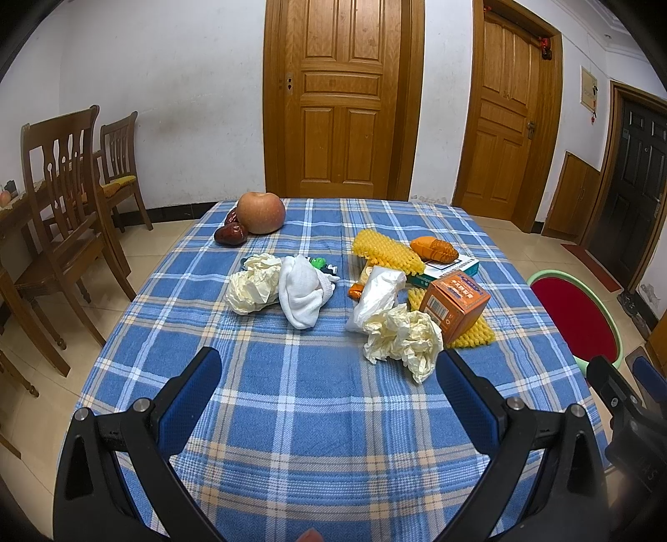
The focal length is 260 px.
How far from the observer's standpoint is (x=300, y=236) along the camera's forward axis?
0.382m

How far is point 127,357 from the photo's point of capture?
189mm

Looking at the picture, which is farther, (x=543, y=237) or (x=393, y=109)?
(x=543, y=237)

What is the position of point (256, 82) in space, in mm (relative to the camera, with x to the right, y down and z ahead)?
(-443, -1153, 1161)

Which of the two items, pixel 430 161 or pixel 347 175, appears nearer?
pixel 430 161

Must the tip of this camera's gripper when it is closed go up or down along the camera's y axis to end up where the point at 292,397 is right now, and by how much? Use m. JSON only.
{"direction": "down", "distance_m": 0.059}

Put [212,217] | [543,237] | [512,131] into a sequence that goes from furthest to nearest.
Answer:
[543,237]
[512,131]
[212,217]

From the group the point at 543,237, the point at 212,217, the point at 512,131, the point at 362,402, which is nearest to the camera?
the point at 362,402

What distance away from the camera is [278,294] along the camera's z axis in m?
0.246

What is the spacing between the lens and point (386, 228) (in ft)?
1.349

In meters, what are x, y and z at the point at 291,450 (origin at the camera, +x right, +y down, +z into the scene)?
(-0.027, 0.121, 0.147)

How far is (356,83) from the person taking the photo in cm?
136.8

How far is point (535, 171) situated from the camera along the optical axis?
1578 millimetres

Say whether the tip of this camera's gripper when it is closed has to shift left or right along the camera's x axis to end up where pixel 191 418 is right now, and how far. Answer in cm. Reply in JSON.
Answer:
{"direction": "left", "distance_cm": 5.0}

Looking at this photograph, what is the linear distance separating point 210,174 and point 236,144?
288 millimetres

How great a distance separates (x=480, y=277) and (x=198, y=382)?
34.6 centimetres

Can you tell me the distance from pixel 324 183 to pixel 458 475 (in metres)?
1.899

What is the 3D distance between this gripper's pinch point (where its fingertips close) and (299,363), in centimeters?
9.2

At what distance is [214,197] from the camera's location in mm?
1612

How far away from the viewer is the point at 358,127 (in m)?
1.566

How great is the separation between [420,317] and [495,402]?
139mm

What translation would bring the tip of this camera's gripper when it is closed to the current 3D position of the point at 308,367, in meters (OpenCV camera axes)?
(-0.018, 0.042, 0.075)

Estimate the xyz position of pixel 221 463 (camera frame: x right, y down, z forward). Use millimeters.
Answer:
(-76, 131, 132)

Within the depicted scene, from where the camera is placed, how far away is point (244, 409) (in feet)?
0.558

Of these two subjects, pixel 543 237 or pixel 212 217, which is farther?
pixel 543 237

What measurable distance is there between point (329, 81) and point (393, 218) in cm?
152.3

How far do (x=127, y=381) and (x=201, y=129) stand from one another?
65.66 inches
